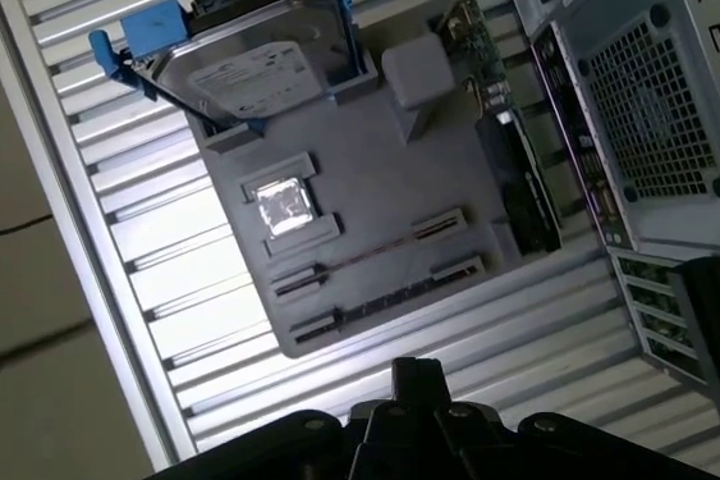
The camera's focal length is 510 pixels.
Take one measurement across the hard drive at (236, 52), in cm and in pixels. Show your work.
True size ≈ 11.0 cm
Opposite edges: (134, 87), (348, 15)
Size in pixels = √((348 - 134)² + (87 - 15)²) = 226 px
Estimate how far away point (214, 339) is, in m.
0.381
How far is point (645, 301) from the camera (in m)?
0.340
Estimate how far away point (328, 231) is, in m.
0.363
